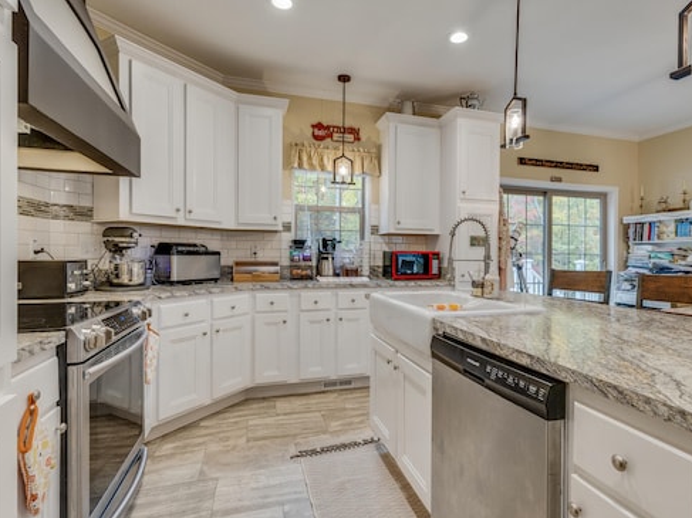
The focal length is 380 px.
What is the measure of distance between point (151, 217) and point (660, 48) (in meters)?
4.05

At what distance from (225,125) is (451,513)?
3.03 meters

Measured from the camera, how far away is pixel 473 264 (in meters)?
3.54

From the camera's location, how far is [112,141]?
1941 millimetres

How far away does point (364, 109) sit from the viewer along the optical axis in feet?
12.8

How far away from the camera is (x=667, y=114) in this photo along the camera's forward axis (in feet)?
13.2

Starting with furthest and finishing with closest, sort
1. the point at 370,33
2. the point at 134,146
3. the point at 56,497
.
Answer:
1. the point at 370,33
2. the point at 134,146
3. the point at 56,497

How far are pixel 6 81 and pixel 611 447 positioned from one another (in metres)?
1.51

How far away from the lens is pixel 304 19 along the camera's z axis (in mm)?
2621

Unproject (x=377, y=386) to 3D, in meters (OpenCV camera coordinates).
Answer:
(0.19, 0.73, 2.14)

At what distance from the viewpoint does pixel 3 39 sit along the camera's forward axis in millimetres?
874

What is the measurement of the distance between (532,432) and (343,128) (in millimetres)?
3384

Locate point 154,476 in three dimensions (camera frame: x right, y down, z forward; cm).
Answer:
(-101, 115, 211)

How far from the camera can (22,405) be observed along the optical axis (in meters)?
1.10

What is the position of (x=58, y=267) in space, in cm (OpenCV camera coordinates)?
(-130, 4, 186)

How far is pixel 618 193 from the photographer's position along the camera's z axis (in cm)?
470

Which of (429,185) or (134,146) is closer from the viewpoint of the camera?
(134,146)

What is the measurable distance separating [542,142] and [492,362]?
4344 millimetres

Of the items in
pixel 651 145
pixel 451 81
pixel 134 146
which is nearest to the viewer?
pixel 134 146

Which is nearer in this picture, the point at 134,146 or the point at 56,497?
the point at 56,497

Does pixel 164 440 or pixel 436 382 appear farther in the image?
pixel 164 440

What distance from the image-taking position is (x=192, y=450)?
2.38 m

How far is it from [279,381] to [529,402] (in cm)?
250
